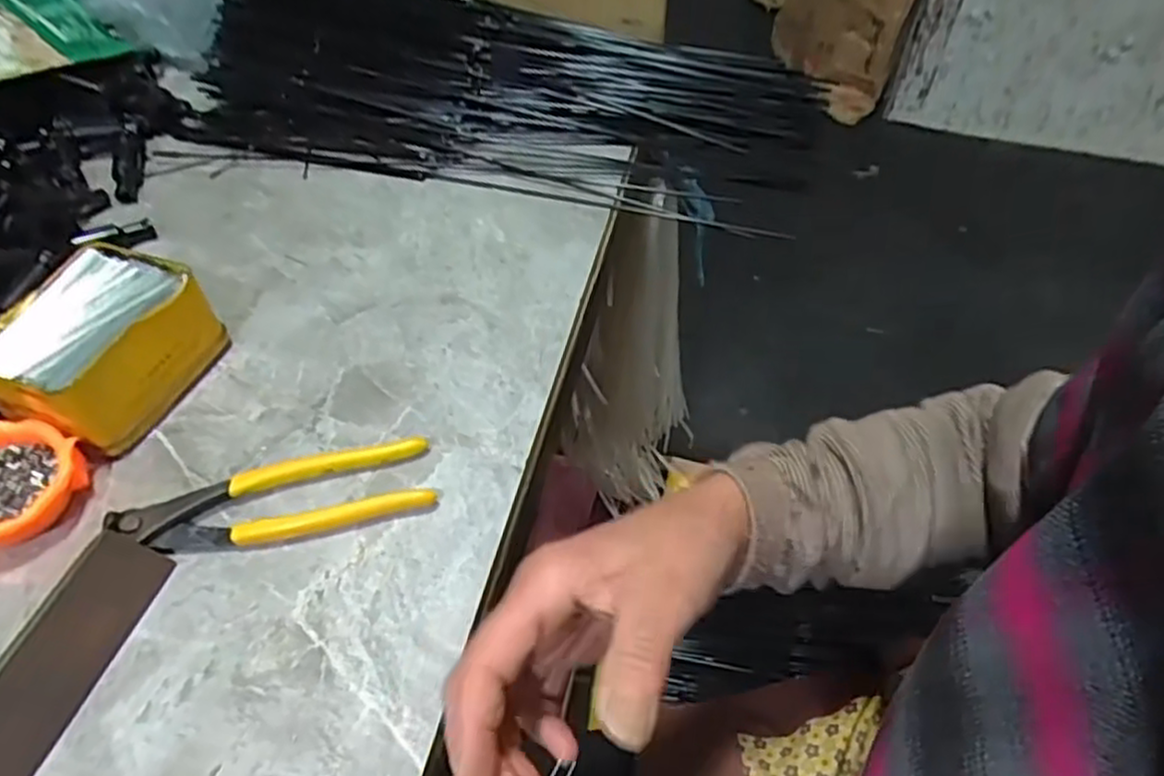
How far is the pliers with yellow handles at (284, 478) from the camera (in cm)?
40.3
